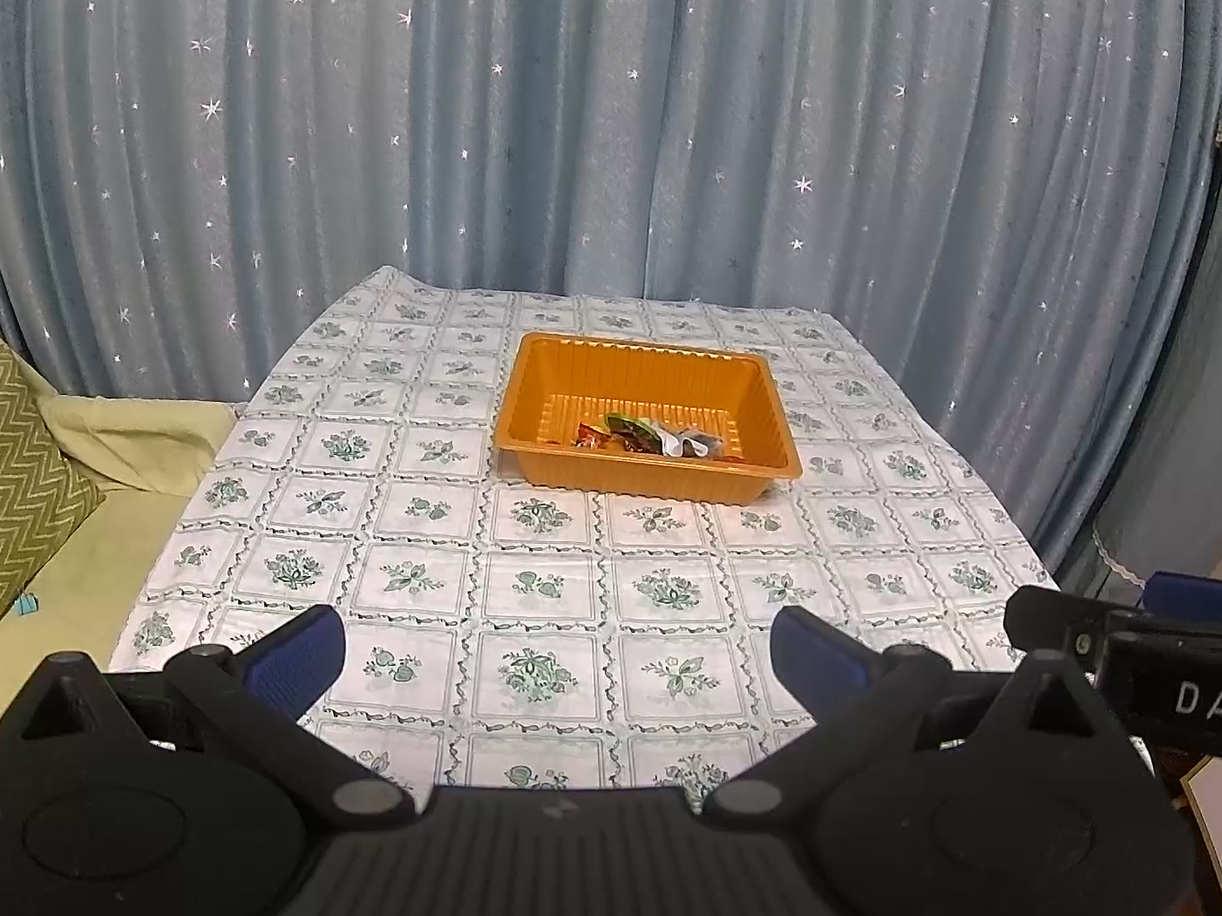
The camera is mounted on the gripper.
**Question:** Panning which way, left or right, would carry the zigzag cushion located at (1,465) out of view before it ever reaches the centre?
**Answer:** right

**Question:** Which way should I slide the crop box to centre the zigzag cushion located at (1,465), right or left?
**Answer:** left

